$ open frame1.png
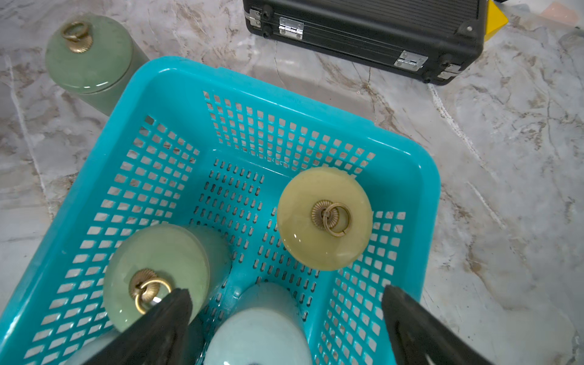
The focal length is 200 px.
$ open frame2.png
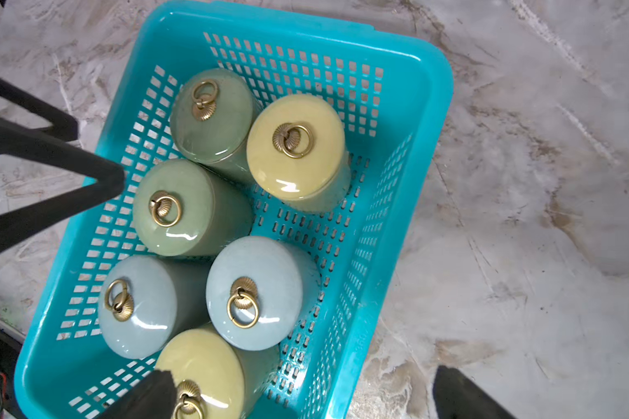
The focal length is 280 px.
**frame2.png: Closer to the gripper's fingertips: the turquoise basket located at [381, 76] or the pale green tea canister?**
the pale green tea canister

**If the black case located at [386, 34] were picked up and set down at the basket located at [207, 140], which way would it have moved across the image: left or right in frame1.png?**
left

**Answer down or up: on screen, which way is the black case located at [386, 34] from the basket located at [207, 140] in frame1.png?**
up

